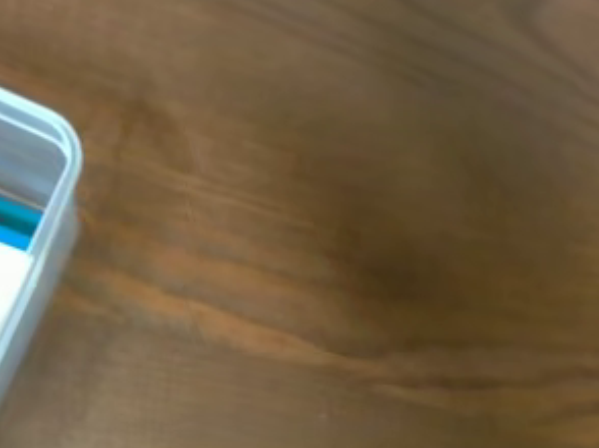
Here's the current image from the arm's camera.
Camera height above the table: 35.0 centimetres.
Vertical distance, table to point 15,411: 0.0 centimetres.
